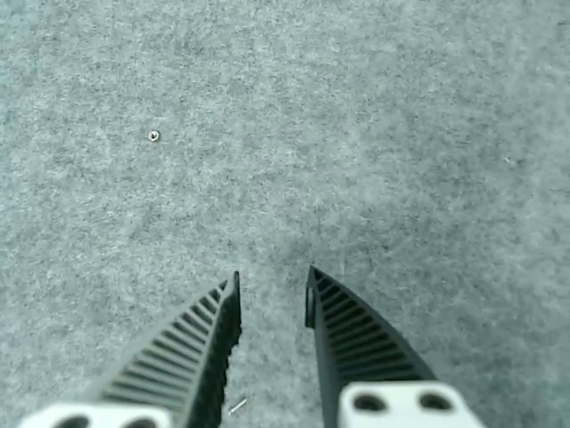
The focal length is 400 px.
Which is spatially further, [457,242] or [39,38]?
[39,38]

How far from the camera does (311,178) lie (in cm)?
17.5

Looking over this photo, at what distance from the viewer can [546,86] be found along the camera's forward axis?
0.572ft

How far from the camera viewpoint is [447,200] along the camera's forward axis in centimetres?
17.1

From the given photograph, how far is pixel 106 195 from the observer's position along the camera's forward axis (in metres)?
0.18

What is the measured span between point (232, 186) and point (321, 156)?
0.04 meters

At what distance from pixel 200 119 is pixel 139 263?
6.9cm

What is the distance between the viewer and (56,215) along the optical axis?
17.7cm

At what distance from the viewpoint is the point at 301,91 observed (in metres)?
0.18

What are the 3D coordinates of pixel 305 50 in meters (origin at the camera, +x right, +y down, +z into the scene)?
(0.011, -0.073, 0.183)

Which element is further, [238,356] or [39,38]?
[39,38]

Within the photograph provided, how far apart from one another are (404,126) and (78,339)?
0.17 metres

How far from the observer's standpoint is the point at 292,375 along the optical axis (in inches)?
6.49

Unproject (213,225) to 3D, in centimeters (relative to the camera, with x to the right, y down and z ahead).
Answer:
(-3.0, 0.6, 17.3)

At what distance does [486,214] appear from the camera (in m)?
0.17

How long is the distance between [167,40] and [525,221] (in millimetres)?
175

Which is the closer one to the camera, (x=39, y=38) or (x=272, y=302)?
(x=272, y=302)

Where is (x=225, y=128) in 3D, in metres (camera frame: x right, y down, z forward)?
(-0.025, -0.037, 0.179)

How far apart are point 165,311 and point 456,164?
138mm

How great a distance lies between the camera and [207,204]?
175mm

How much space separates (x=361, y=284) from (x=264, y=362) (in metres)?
0.05
